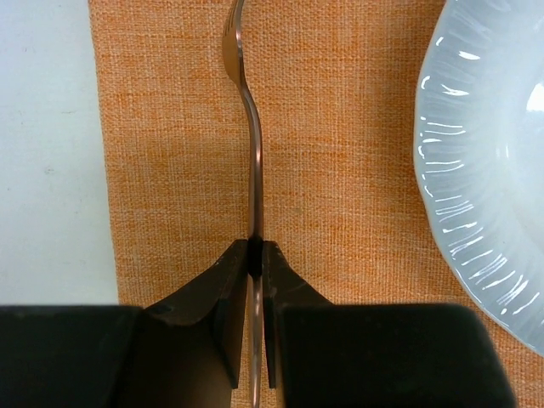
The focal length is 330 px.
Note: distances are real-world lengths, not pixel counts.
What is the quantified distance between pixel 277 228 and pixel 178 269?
54mm

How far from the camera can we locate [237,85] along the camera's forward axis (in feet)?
0.478

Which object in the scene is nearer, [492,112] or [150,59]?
[492,112]

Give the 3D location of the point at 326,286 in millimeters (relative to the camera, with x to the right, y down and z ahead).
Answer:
(25, 37, 160)

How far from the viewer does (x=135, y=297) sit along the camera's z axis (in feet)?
0.553

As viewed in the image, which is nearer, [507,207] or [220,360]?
[220,360]

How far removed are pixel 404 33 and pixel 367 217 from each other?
0.078 m

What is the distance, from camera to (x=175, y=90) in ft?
0.490

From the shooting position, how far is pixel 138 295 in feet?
0.552

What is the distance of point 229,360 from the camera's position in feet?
0.295

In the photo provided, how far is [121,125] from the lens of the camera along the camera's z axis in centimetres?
15.3

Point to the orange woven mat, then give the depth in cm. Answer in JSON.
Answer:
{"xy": [340, 127], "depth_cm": 14.5}

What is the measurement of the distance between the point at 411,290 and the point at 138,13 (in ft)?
0.577

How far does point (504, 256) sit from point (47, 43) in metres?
0.229

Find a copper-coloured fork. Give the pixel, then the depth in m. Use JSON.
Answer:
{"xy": [252, 153], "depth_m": 0.151}

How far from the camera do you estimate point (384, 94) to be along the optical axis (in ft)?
0.458

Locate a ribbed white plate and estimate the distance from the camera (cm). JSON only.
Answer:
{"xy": [484, 153], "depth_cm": 11.5}

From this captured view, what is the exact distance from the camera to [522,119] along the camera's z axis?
12.3 cm

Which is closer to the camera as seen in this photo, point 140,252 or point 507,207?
point 507,207

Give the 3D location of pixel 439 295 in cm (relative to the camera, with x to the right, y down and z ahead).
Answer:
(7.7, 4.0, 15.4)
